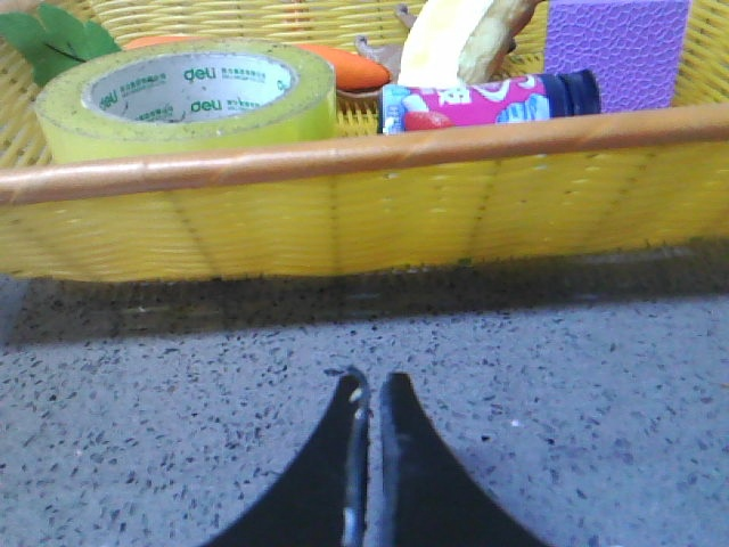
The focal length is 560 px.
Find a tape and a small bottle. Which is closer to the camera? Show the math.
Tape: pixel (187, 96), depth ~ 26.1 cm
Small bottle: pixel (491, 101), depth ~ 20.7 cm
Depths: 20.7 < 26.1
Closer to the camera: small bottle
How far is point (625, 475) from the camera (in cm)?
14.7
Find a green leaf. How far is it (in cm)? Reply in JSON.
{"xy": [58, 34], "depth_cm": 29.2}
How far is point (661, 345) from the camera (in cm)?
18.2
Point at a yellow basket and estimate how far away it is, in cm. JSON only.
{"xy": [343, 215], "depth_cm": 16.3}
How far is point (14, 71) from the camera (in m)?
0.270
